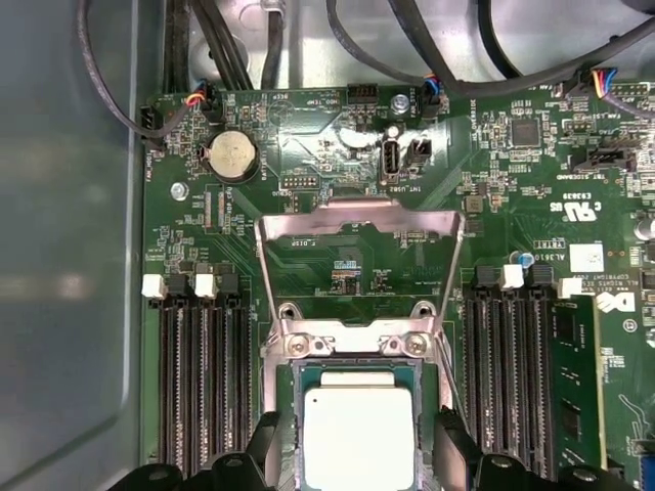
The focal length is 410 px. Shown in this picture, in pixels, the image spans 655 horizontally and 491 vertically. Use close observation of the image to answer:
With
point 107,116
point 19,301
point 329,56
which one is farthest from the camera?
point 329,56

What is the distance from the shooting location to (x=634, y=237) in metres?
0.163

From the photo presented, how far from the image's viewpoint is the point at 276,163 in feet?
0.564

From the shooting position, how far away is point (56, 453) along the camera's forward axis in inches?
4.86

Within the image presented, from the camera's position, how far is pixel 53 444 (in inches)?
4.83

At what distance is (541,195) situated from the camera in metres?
0.166

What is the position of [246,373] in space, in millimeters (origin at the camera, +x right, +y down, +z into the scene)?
(-32, 50, 164)

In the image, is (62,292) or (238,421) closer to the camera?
(62,292)

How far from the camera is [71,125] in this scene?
5.27 inches

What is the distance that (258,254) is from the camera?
169 millimetres

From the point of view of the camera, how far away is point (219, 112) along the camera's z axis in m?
0.170

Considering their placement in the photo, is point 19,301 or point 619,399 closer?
point 19,301

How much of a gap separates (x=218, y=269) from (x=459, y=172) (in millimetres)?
108

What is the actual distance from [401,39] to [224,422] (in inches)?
7.33

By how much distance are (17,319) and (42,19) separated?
0.090 m

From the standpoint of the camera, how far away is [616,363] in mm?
160

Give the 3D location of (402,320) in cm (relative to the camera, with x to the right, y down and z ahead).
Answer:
(3.0, 2.7, 16.0)

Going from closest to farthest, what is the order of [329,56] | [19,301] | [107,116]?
[19,301] → [107,116] → [329,56]

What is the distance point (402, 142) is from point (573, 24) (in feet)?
0.332

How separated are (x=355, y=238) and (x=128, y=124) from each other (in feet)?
0.320

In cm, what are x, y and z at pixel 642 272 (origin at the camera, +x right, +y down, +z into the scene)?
(12.7, 0.8, 16.2)

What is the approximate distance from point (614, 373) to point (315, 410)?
0.120 meters

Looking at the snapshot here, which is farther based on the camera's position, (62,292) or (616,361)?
(616,361)
